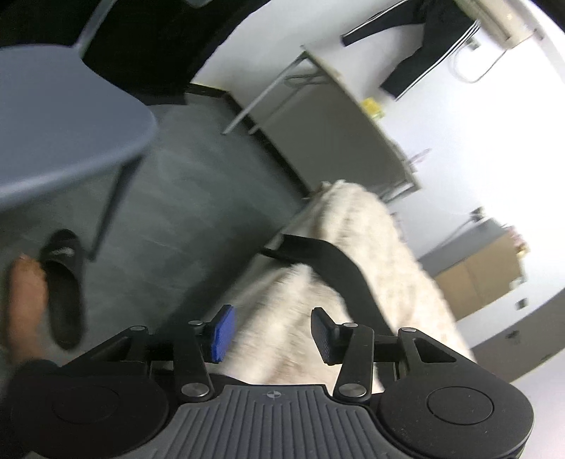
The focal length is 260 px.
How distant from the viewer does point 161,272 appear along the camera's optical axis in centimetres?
75.2

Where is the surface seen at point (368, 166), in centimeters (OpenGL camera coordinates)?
(62.4, 56.8, -160.2)

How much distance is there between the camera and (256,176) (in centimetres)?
150.2

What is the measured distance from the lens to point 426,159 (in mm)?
1432

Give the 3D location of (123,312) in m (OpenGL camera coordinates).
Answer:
(-0.385, -0.152, -0.600)

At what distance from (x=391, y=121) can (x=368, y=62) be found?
439mm

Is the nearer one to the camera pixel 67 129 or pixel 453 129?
pixel 67 129

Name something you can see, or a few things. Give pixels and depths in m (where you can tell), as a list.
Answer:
- black cloth (335, 268): 0.403 m
- cardboard box (477, 275): 1.202 m
- hanging black striped garment (424, 46)
- cream fluffy fabric (364, 226)
- black slipper (64, 282): 0.467 m
- grey-blue plastic chair (64, 120): 0.229 m

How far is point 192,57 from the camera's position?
1.063m

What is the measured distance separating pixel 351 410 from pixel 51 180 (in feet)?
1.005

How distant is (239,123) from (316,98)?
0.577 m

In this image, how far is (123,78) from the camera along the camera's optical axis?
0.892 metres

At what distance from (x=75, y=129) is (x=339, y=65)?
5.679ft

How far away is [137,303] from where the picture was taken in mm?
642

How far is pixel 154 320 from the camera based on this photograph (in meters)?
0.654

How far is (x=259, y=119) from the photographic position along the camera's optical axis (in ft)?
5.787

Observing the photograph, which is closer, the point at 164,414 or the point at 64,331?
the point at 164,414

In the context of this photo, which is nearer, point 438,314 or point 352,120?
point 438,314
